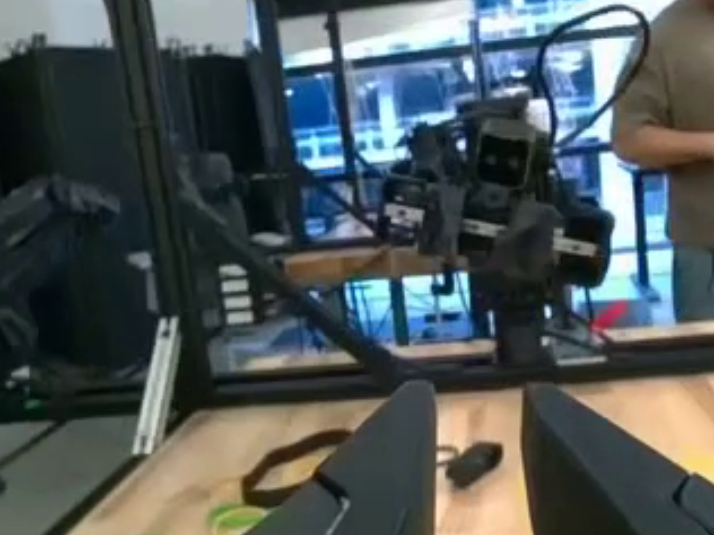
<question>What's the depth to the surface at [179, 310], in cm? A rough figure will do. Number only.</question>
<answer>80</answer>
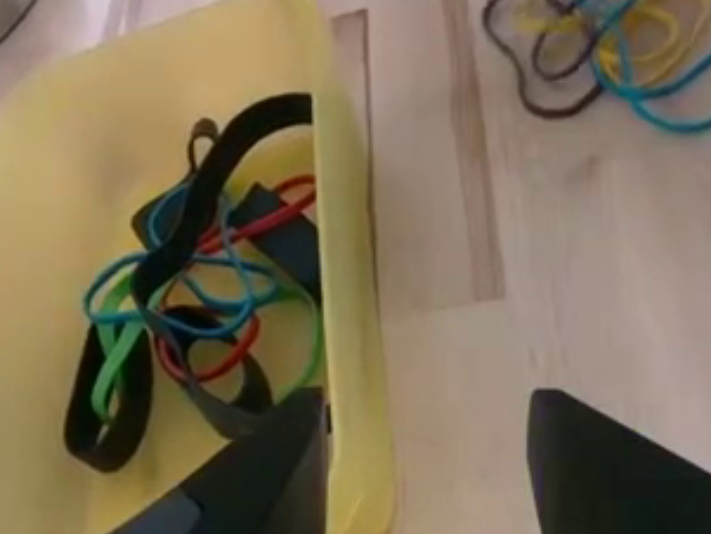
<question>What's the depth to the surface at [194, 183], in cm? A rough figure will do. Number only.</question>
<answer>29</answer>
